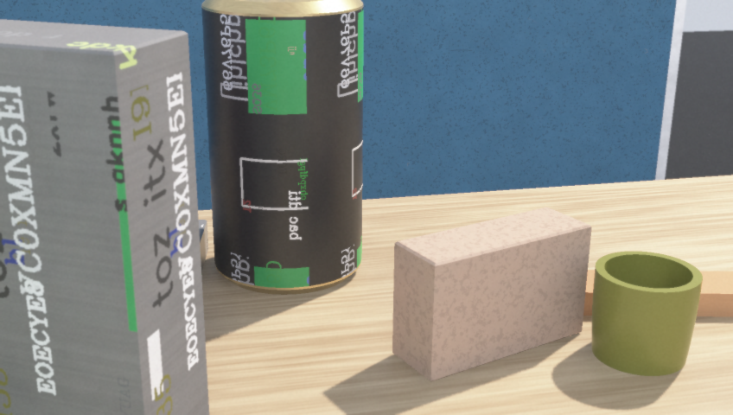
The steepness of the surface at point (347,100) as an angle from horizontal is 90°.
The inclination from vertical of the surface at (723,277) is 90°.
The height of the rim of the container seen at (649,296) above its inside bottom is 2.6 centimetres.
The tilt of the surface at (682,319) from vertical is 2°.
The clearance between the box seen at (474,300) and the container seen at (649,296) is 0.5 centimetres.
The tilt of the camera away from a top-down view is 70°.
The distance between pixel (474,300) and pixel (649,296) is 6.0 centimetres.
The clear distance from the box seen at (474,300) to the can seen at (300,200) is 5.9 centimetres.
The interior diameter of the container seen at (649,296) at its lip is 3.1 centimetres.
